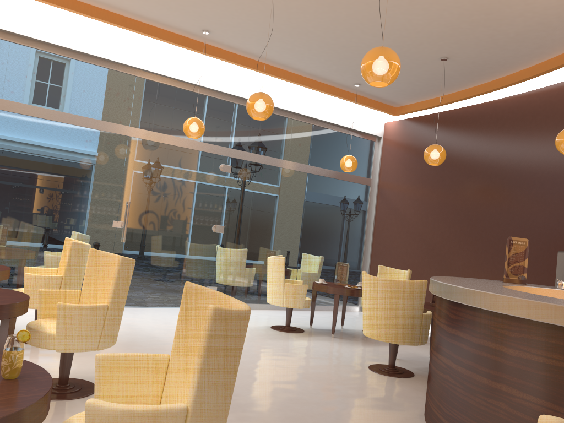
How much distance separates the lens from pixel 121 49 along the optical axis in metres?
7.00

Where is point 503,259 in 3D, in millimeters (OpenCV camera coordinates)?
(3250, 700, 7178)

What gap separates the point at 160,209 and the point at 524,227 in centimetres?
531

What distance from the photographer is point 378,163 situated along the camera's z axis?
980 centimetres

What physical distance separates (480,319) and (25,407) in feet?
7.77

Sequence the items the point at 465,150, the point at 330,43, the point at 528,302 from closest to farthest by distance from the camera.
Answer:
the point at 528,302
the point at 330,43
the point at 465,150

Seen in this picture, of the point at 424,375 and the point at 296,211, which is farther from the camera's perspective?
the point at 296,211

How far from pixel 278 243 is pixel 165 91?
10.4ft

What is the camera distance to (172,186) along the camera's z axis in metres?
7.53

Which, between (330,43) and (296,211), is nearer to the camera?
(330,43)

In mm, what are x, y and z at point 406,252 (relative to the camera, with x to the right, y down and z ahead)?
(2276, 749, 8911)

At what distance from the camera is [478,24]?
5701mm

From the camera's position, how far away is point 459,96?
8045 mm

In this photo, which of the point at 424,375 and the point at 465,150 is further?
the point at 465,150

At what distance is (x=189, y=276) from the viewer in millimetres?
7706

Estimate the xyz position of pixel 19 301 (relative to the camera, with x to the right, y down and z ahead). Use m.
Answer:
(-1.69, 0.58, 3.14)

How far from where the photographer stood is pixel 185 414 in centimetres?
164

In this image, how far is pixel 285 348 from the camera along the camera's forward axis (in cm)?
566

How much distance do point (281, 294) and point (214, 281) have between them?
1731 millimetres

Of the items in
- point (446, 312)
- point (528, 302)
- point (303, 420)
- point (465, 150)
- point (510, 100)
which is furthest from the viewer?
point (465, 150)

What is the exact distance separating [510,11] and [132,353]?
5.26 m

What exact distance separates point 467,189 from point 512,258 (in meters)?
3.75

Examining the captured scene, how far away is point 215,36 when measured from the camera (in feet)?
22.7
